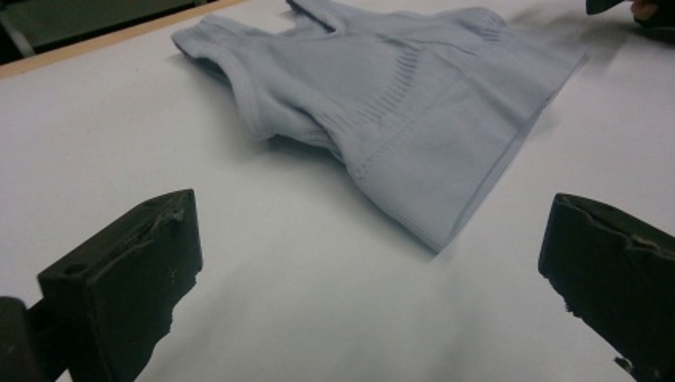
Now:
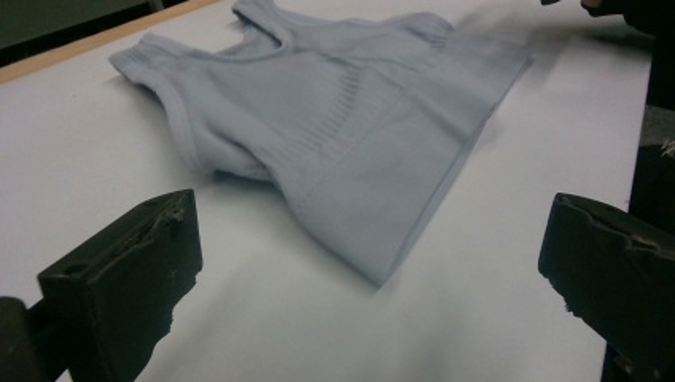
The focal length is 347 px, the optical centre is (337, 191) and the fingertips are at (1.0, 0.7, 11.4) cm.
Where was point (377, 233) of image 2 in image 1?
[435, 202]
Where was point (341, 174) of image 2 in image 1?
[400, 144]
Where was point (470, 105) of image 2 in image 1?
[527, 92]
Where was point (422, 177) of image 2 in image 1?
[478, 156]
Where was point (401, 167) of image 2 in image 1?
[458, 144]
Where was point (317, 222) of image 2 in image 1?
[377, 185]
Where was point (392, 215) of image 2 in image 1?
[449, 188]
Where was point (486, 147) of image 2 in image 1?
[542, 134]
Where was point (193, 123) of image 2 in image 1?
[256, 89]
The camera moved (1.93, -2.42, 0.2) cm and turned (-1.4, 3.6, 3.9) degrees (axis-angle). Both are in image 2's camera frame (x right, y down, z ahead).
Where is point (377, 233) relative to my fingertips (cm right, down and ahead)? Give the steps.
Same point in image 1: (435, 202)
Lens distortion: small
Corrected for the turn = (435, 202) rotated by (1.4, -3.6, -3.9) degrees = (412, 188)
Disparity in y = 188 - 233 = -45 px
Pixels from centre = 188 - 191 = -3 px
Depth = (focal length * move down - pixels from centre * move ahead) / disparity = (347 * (-2.42) - (-3) * 0.2) / (-45) = (-839.74 - (-0.6)) / (-45) = -839.14 / (-45) = 18.6 cm
Right of the camera = (x - centre x) * depth / focal length = (377 - 337) * 18.6 / 347 = 2.1 cm
Down from the camera = (y - centre y) * depth / focal length = (233 - 191) * 18.6 / 347 = 2.3 cm
Offset = (right, down, depth) - fingertips = (2.1, 2.3, 18.6) - (1.0, 0.7, 11.4) = (1.1, 1.6, 7.2) cm
Would closing now pinch that exact spot? no
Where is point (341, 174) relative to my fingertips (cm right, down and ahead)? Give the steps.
Same point in image 1: (400, 144)
Lens distortion: small
Corrected for the turn = (400, 144) rotated by (1.4, -3.6, -3.9) degrees = (374, 132)
Disparity in y = 132 - 174 = -42 px
Pixels from centre = 132 - 191 = -59 px
Depth = (focal length * move down - pixels from centre * move ahead) / disparity = (347 * (-2.42) - (-59) * 0.2) / (-42) = (-839.74 - (-11.8)) / (-42) = -827.94 / (-42) = 19.7 cm
Right of the camera = (x - centre x) * depth / focal length = (341 - 337) * 19.7 / 347 = 0.2 cm
Down from the camera = (y - centre y) * depth / focal length = (174 - 191) * 19.7 / 347 = -1.0 cm
Offset = (right, down, depth) - fingertips = (0.2, -1.0, 19.7) - (1.0, 0.7, 11.4) = (-0.8, -1.7, 8.3) cm
Would closing now pinch that exact spot? no
